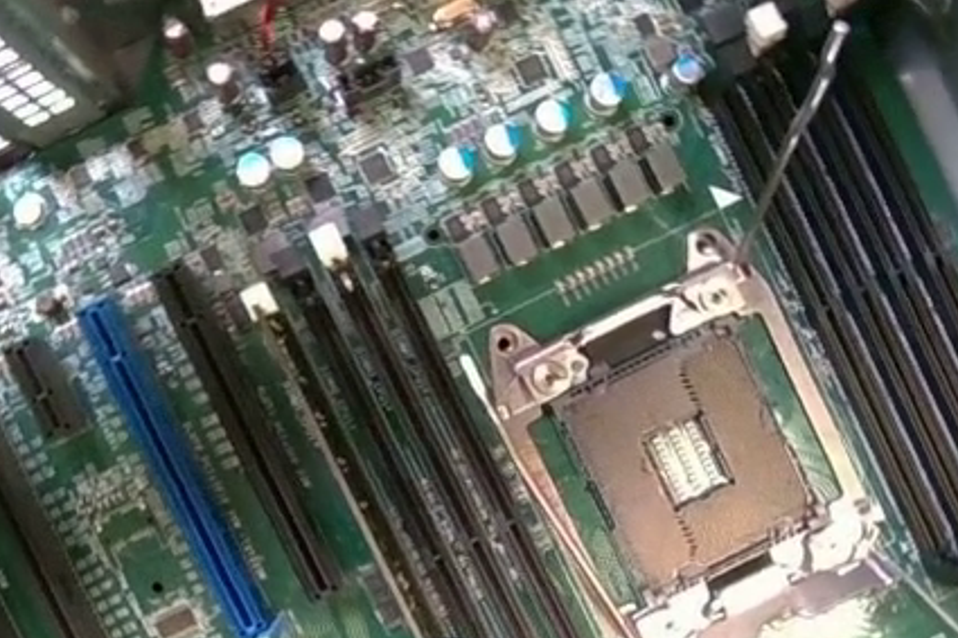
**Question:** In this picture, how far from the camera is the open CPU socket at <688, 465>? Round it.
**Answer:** Around 23 cm.

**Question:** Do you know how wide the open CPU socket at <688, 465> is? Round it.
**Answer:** Around 8 cm.

